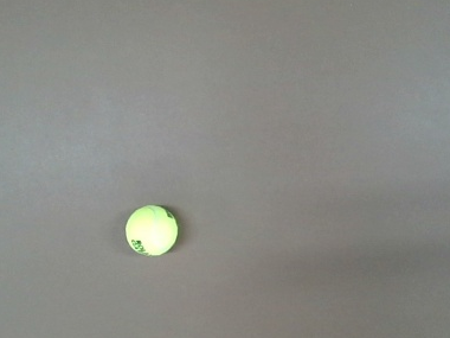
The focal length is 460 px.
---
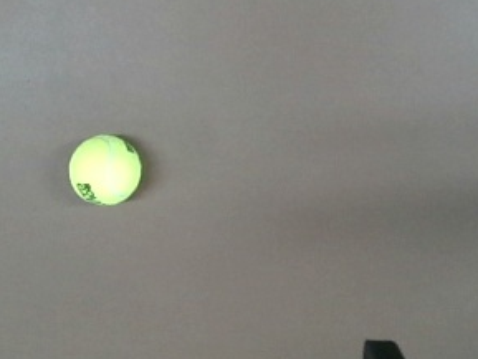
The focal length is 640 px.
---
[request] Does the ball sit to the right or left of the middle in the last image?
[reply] left
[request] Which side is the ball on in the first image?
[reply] left
